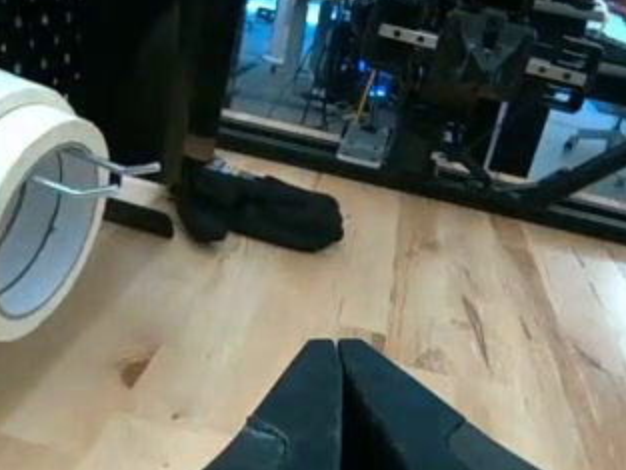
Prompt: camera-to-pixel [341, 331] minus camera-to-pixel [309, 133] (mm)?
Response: -345mm.

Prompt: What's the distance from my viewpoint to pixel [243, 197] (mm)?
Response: 538mm.

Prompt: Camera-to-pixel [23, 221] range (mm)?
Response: 291mm.

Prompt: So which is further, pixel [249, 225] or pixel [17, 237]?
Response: Pixel [249, 225].

